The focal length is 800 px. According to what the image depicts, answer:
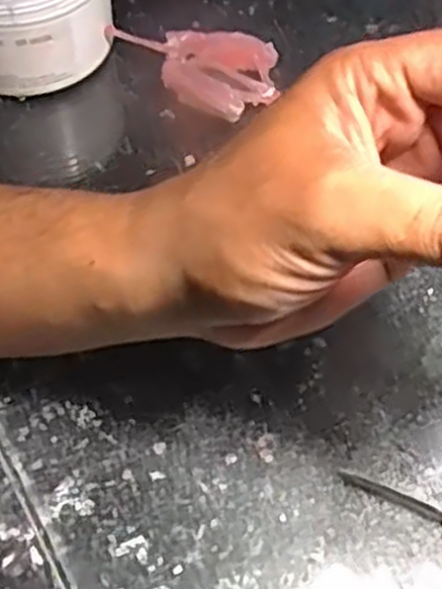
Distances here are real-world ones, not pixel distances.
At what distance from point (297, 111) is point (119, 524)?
0.525 feet

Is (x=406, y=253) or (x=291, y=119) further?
(x=291, y=119)

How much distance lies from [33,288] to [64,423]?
7.8cm

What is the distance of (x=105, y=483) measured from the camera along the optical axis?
0.983 feet

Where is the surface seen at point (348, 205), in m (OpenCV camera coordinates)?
(0.032, -0.023, 0.199)

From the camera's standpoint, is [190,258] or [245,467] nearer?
[190,258]

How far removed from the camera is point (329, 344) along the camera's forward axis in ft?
1.085

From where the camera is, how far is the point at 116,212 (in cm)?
24.8

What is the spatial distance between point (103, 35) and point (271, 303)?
9.47 inches

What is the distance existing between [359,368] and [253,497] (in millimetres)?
68

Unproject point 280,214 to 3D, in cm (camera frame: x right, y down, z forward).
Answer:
(1.6, -2.1, 20.6)

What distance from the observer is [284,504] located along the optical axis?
0.973 feet

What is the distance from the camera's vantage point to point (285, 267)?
0.212 metres

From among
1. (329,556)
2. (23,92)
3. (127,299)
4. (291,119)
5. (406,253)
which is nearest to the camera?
(406,253)

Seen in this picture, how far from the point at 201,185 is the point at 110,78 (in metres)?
0.212

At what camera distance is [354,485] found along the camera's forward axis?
0.981 feet

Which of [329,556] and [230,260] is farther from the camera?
[329,556]

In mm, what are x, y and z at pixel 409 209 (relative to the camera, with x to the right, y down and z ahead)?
(47, -21, 196)

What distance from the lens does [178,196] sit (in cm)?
23.8

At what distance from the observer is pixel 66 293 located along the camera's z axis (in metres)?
0.250

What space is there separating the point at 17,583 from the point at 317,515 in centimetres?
10.5

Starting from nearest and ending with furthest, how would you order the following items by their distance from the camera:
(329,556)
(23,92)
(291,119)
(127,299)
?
(291,119), (127,299), (329,556), (23,92)

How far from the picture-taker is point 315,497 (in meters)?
0.297
